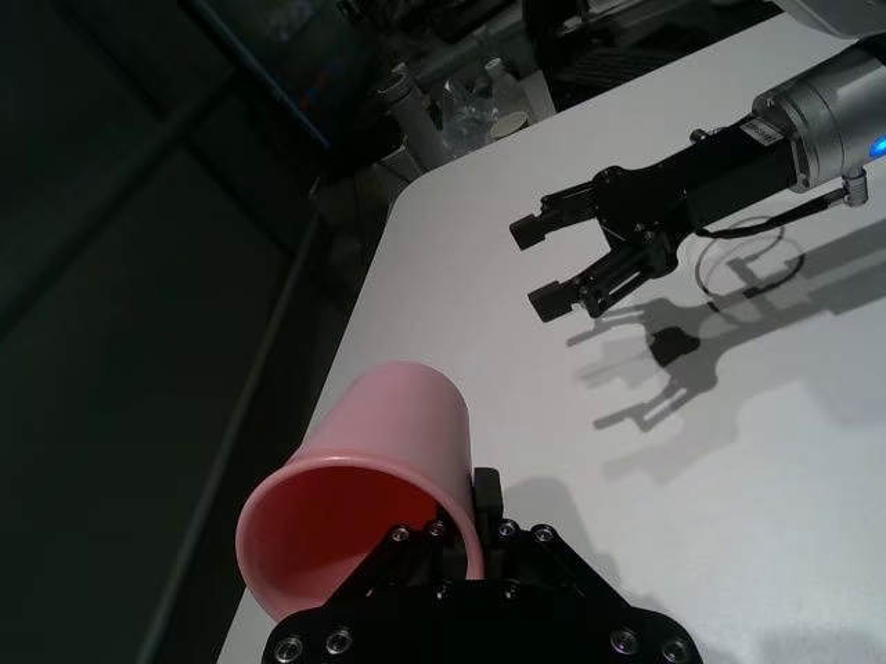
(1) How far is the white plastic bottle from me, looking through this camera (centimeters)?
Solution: Around 103.4 cm
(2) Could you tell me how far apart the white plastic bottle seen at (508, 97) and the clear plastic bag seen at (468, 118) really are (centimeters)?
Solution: Around 10.5 cm
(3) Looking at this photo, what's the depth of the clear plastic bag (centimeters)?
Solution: Around 111.0 cm
